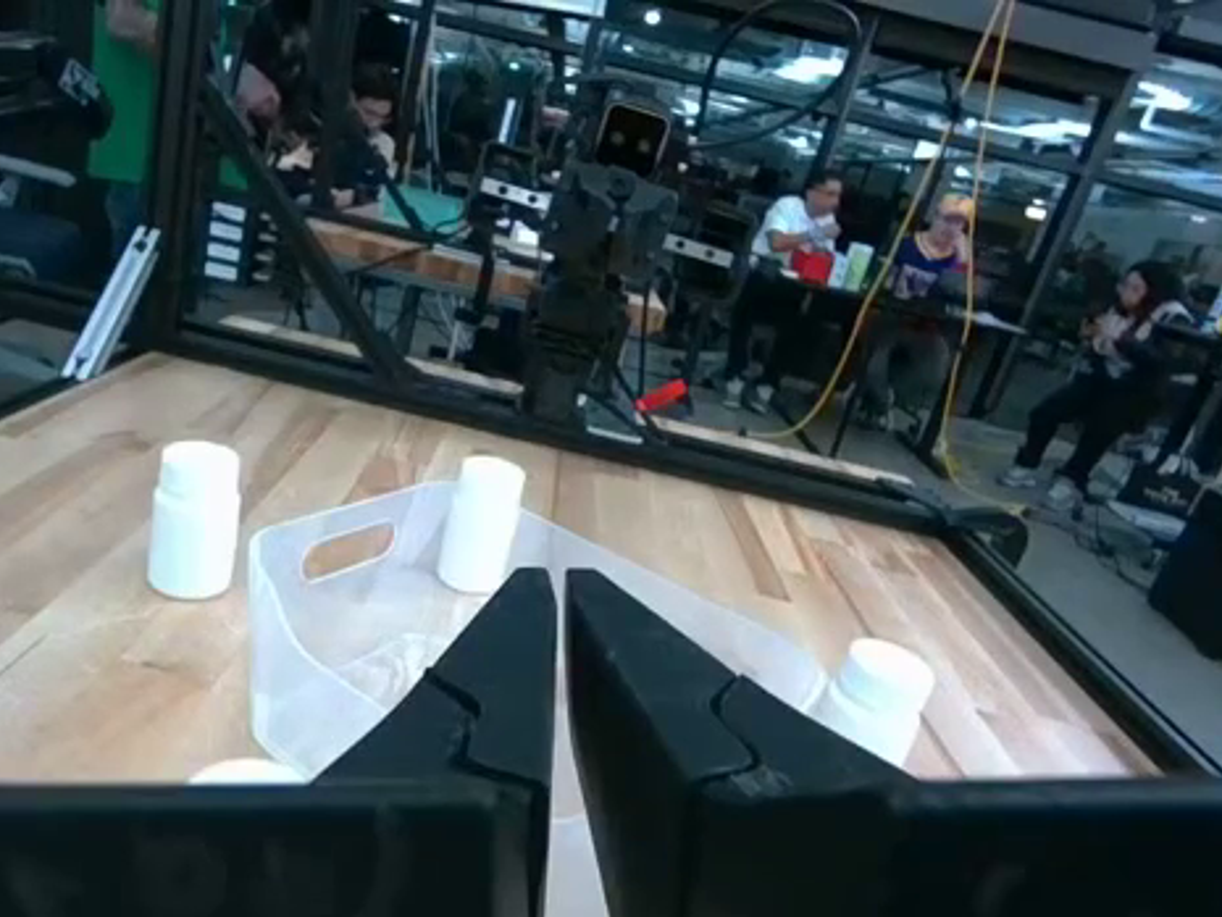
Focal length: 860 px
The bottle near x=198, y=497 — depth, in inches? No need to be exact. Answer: 16 inches
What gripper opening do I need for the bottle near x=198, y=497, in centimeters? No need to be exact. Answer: 4 centimeters
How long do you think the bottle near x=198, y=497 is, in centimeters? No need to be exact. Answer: 8 centimeters
